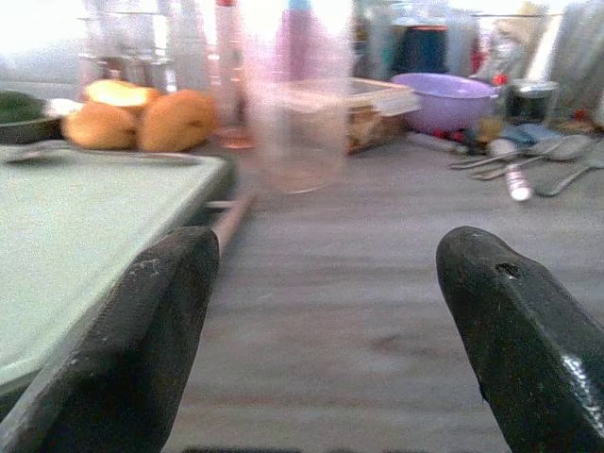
Q: Taking the surface at (501, 416) as the reference, how far behind it is the surface at (352, 301) in depth? Measure in inches. Digits only.
A: 5.7
Q: Roughly how far is the surface at (564, 167) from the surface at (501, 416) in the actual scene? Measure in inches. Digits only.
A: 16.8
Q: The surface at (344, 288) and the surface at (352, 301): distance? Measure in inches. Digits only.
A: 0.5
Q: How far does the camera sit from the surface at (564, 167)? Measure in inches. Digits only.
A: 16.1
Q: need distance the surface at (208, 19) to the surface at (562, 170)
Measure in inches. Digits only.
A: 16.0
Q: From the camera, how far is the surface at (344, 288)? Measure in inches. Digits only.
A: 8.9
